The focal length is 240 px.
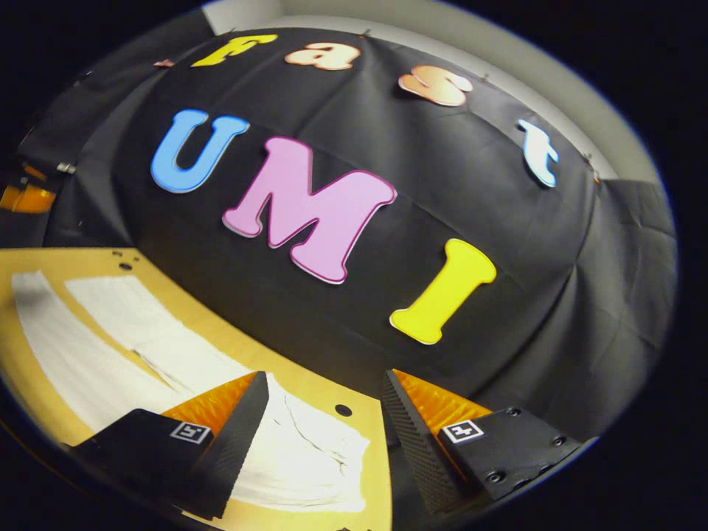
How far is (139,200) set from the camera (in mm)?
503

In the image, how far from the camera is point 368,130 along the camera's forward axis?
1.697ft

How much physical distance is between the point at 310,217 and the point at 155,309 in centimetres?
52.6

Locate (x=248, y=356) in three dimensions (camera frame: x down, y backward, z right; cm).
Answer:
(29.0, -56.7, -28.7)

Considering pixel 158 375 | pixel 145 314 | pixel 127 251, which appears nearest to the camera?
pixel 158 375

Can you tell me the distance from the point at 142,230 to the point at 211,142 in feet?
1.433

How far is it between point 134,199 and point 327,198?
65.0cm

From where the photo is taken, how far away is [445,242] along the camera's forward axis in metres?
0.567

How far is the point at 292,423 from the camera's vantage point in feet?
1.259

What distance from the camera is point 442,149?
1.723 ft

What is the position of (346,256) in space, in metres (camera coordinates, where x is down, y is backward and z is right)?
(-0.025, -0.574, -0.018)

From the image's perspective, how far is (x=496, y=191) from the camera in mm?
540

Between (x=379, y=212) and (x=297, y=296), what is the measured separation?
0.322 meters

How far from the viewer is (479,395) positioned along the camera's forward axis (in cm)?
62.0

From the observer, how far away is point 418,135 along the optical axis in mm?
520

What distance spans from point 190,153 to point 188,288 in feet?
1.621

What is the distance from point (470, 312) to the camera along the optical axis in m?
0.594

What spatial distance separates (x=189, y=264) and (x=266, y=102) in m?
0.611

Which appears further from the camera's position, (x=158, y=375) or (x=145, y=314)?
(x=145, y=314)

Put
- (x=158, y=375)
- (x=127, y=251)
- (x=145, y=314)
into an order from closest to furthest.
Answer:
(x=158, y=375), (x=145, y=314), (x=127, y=251)

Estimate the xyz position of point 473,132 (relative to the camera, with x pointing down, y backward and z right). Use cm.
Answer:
(-43.0, -51.4, 35.9)

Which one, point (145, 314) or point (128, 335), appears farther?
point (145, 314)

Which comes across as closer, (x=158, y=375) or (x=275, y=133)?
(x=158, y=375)
